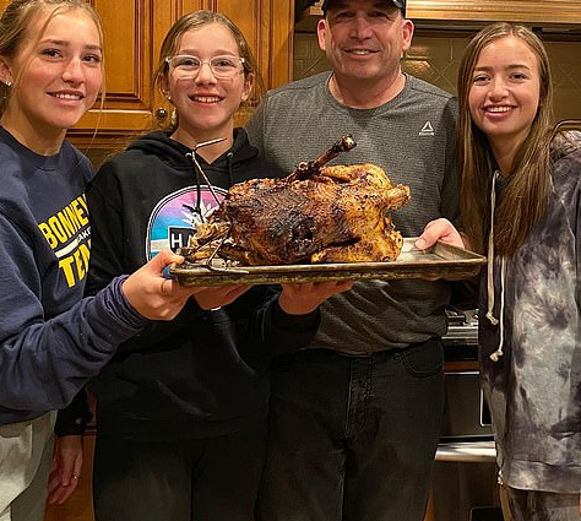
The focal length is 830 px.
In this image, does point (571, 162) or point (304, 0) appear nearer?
point (571, 162)

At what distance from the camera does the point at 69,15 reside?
49.2 inches

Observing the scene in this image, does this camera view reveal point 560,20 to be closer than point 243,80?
No

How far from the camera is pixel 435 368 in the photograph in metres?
1.57

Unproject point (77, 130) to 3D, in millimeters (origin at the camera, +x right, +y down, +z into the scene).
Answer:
(-511, -312, 1982)

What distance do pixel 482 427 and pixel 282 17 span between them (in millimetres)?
1068

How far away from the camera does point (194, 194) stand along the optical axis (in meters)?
1.38

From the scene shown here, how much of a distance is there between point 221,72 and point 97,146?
0.82 metres

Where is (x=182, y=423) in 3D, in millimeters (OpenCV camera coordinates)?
(-176, 265, 1358)

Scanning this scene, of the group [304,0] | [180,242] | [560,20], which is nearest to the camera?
[180,242]

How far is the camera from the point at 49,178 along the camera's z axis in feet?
4.22

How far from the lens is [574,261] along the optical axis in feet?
4.51

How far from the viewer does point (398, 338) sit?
151 centimetres

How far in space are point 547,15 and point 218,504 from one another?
52.7 inches

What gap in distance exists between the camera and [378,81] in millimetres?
1526

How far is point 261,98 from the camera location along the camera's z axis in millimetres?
1726

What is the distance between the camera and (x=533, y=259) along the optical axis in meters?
1.40

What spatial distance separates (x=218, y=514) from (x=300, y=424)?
223 millimetres

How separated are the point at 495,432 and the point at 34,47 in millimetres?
1032

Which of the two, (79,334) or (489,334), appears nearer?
(79,334)

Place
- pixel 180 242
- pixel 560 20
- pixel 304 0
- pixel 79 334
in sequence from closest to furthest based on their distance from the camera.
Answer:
pixel 79 334 < pixel 180 242 < pixel 560 20 < pixel 304 0

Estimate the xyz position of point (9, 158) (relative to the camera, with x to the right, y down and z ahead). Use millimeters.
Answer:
(-415, -150, 1218)

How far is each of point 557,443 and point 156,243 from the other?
2.46 feet
